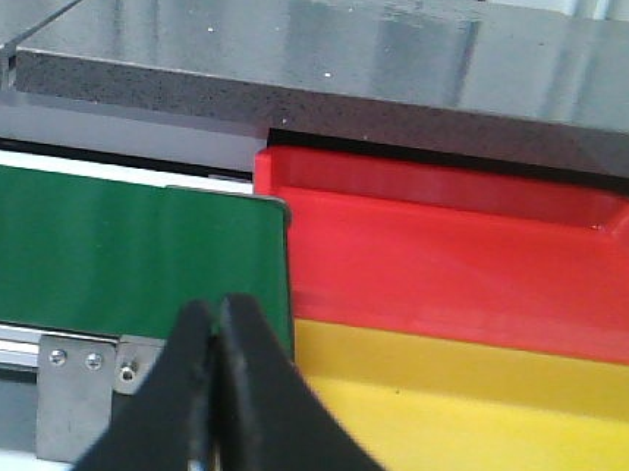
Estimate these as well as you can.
the yellow tray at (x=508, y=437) relative offset (hand frame)	right by 14.7 cm / down by 19.7 cm / forward by 20.5 cm
